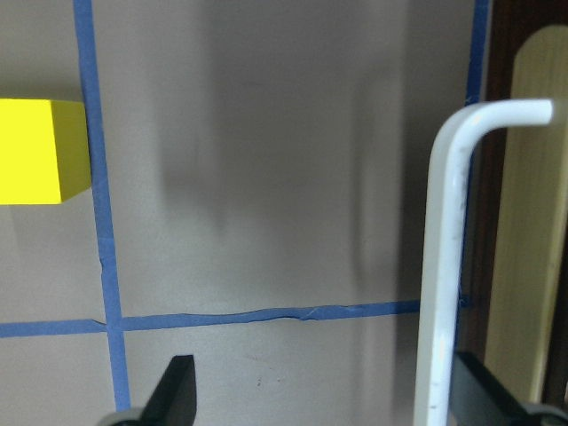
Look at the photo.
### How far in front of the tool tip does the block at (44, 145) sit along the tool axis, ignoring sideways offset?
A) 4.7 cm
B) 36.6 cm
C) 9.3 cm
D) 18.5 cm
A

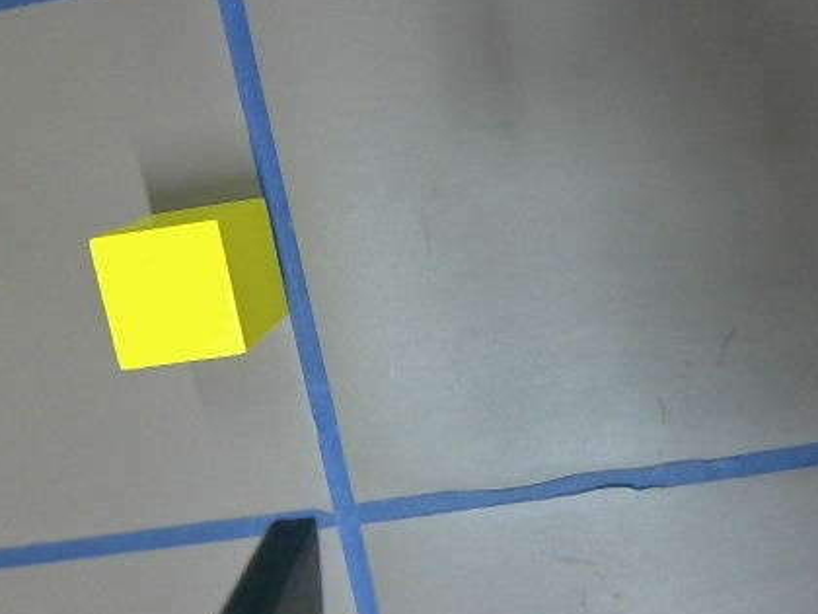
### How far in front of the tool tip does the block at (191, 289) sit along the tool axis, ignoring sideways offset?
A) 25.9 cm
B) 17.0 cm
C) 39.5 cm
B

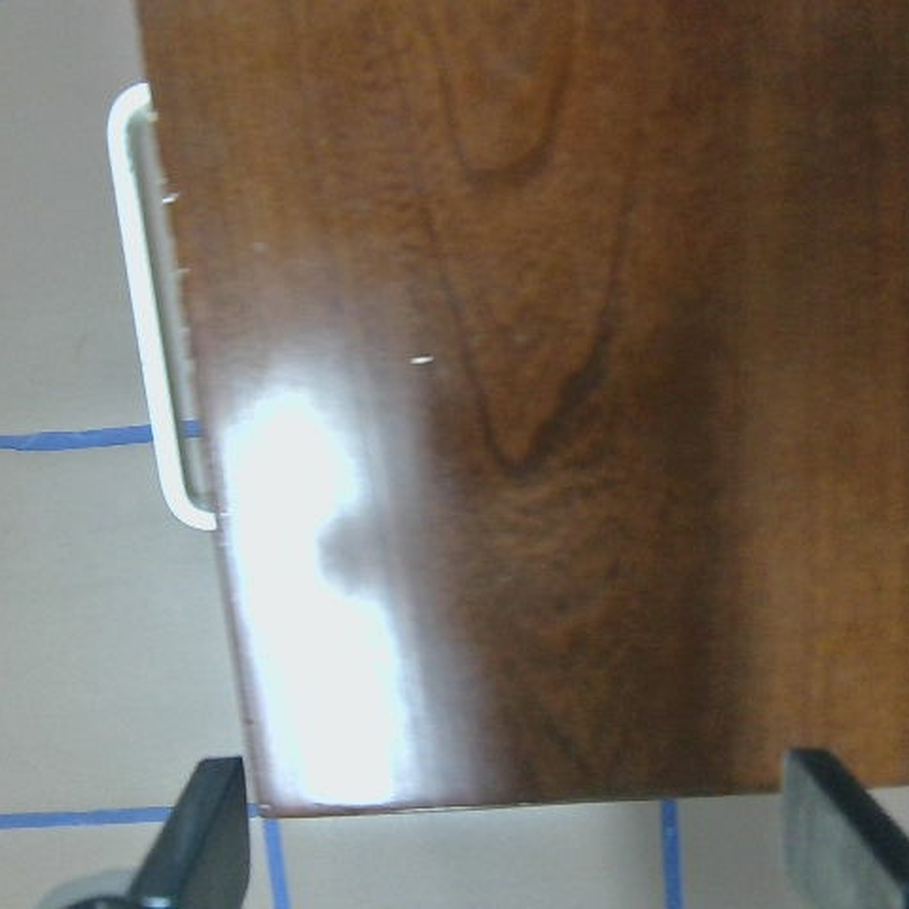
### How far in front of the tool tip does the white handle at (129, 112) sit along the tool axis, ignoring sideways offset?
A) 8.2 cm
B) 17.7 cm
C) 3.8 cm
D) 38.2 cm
B

